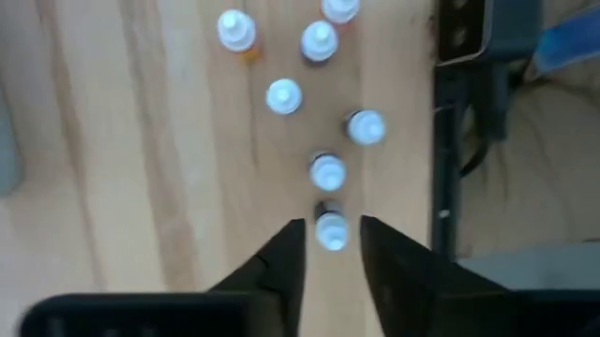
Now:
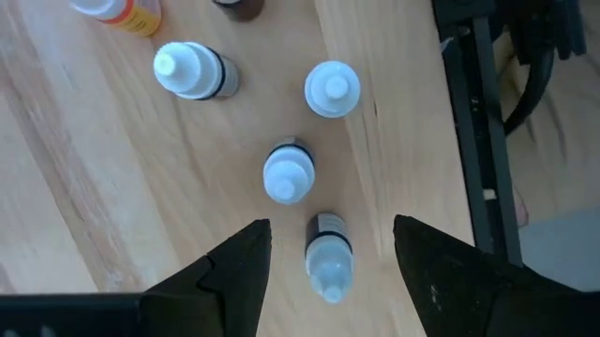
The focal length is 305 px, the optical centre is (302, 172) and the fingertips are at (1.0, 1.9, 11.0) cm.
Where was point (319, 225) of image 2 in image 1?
[327, 206]
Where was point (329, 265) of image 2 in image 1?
[335, 228]
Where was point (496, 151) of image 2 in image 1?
[453, 187]
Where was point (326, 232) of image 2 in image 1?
[332, 210]
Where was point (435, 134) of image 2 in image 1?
[417, 167]
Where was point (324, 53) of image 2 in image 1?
[360, 102]
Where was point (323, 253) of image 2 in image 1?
[332, 221]
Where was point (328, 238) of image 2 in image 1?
[334, 214]
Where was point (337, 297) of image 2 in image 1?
[338, 246]
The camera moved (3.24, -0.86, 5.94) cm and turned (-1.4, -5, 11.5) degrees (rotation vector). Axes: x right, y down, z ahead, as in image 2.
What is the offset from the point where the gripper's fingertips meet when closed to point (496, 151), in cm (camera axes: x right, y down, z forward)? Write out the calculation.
Same point in image 1: (453, 187)
Lens distortion: small
Without the rotation = (453, 187) rotated by (1.4, 5, -11.5) degrees = (487, 145)
Parallax in x = 487 - 496 = -9 px, too small to triangulate
Estimated depth: about 13.1 cm
Right of the camera = (x - centre x) * depth / focal length = (496 - 302) * 13.1 / 305 = 8.3 cm
Down from the camera = (y - centre y) * depth / focal length = (151 - 172) * 13.1 / 305 = -0.9 cm
Offset = (right, down, depth) - fingertips = (8.3, -0.9, 13.1) - (1.0, 1.9, 11.0) = (7.3, -2.8, 2.1) cm
Would the fingertips close on that exact spot? no
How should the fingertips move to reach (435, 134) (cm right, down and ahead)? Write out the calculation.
Same point in image 1: (417, 167)
Lens distortion: small
Without the rotation = (417, 167) rotated by (1.4, 5, -11.5) degrees = (444, 133)
Parallax in x = 444 - 435 = 9 px, too small to triangulate
Estimated depth: about 12.9 cm
Right of the camera = (x - centre x) * depth / focal length = (435 - 302) * 12.9 / 305 = 5.6 cm
Down from the camera = (y - centre y) * depth / focal length = (134 - 172) * 12.9 / 305 = -1.6 cm
Offset = (right, down, depth) - fingertips = (5.6, -1.6, 12.9) - (1.0, 1.9, 11.0) = (4.6, -3.5, 1.9) cm
Would the fingertips close on that exact spot? no
